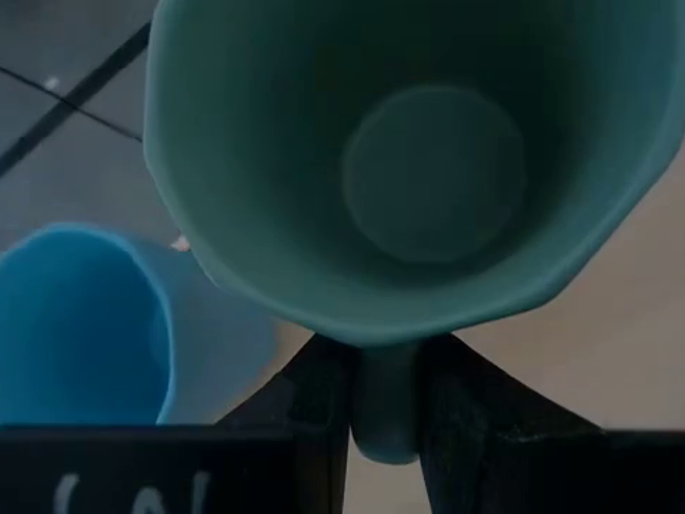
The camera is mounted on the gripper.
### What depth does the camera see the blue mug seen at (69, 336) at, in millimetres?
About 187 millimetres.

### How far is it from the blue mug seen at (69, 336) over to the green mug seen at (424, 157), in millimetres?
Roughly 158 millimetres in a straight line.

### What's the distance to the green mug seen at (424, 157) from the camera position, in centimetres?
Roughly 12.8 centimetres.

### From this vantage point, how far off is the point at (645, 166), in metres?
Around 0.063 metres.

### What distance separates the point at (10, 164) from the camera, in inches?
Around 61.1 inches.

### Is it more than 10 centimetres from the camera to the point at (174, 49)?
Nope.

